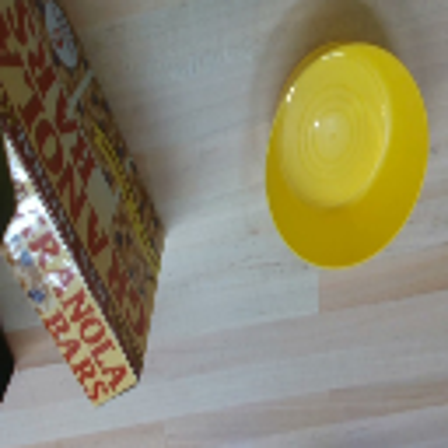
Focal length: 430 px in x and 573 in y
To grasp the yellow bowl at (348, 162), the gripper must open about 11cm.
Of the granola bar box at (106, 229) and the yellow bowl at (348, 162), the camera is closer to the granola bar box.
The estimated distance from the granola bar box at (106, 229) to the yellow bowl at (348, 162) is 19cm.
